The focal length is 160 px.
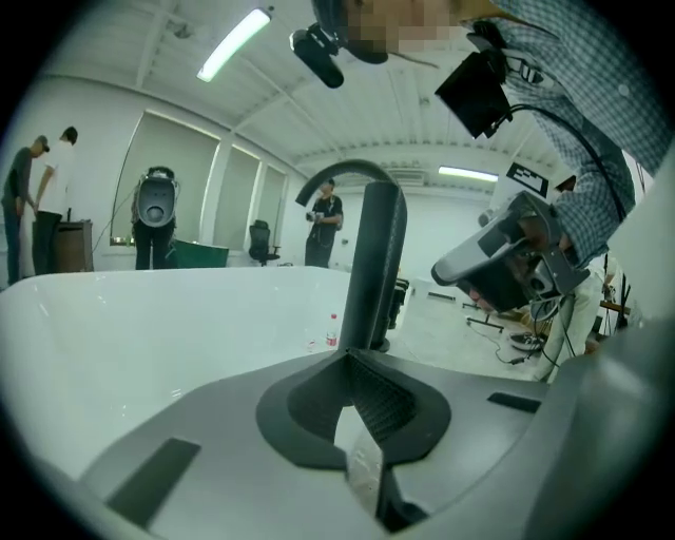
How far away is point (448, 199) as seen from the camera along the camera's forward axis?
11.238 feet

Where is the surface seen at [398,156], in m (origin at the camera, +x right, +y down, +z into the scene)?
(1.100, -2.199, 2.642)

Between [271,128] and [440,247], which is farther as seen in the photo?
[440,247]

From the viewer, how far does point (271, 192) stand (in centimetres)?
341.7

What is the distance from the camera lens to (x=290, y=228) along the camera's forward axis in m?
4.011

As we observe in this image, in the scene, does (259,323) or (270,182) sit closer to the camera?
(259,323)

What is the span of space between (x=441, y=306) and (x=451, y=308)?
24.1 cm

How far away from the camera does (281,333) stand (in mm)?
827

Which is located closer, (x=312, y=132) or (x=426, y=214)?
(x=312, y=132)

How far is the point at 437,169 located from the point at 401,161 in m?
0.796

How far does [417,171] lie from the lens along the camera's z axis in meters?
3.020

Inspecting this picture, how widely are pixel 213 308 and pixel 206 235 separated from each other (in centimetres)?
274.8

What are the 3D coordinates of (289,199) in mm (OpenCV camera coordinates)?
(-1348, -1776, 3799)

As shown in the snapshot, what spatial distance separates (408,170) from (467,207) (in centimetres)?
184.6

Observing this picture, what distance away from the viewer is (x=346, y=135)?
2.462 m

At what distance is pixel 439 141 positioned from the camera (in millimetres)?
2103

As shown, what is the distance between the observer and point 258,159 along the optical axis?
2.883m

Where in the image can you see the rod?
(374,264)
